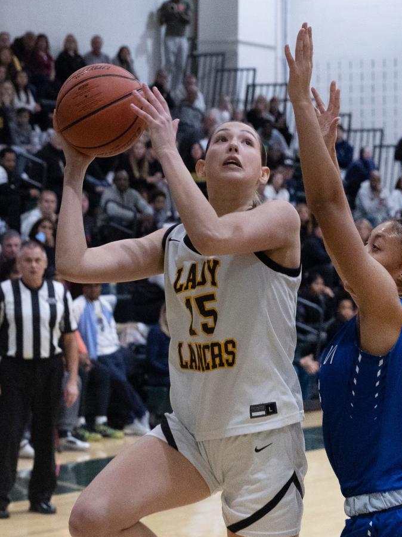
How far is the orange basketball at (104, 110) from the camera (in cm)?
333.6
